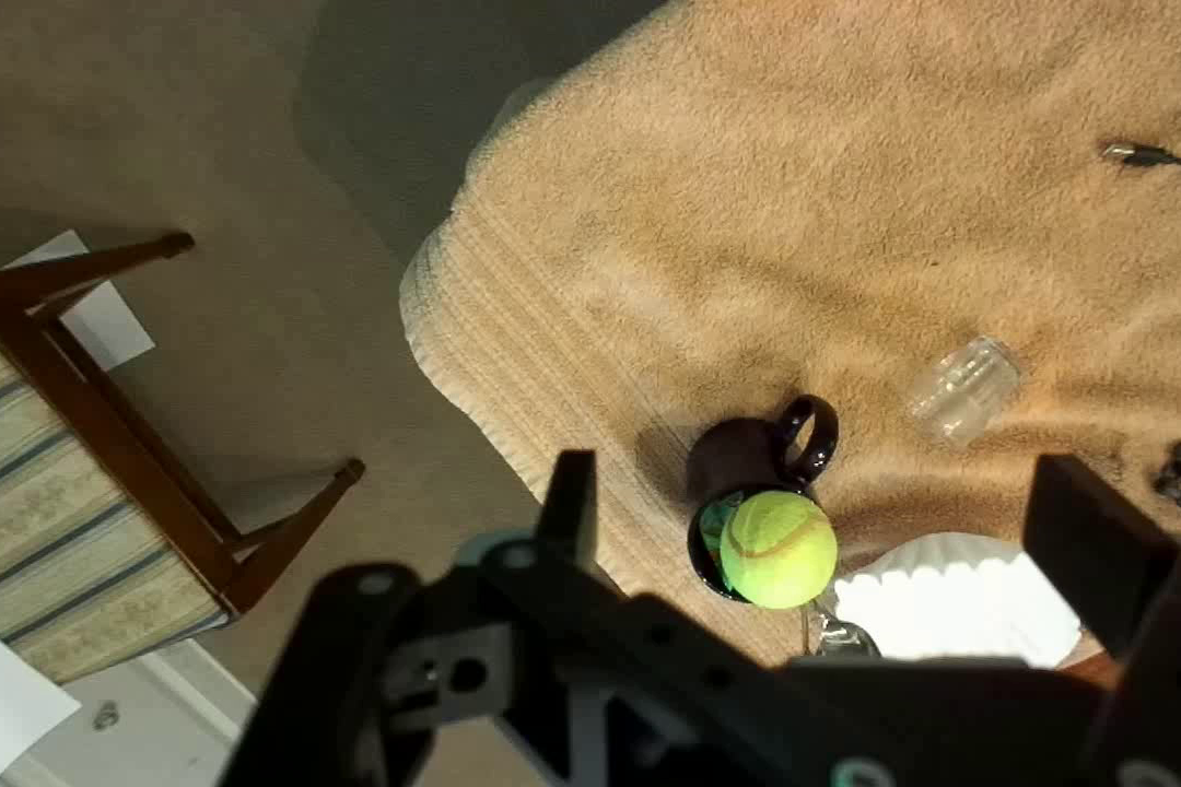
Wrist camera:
1. Give your best guess for how wide the ball is. (in centimeters)
6.1 centimeters
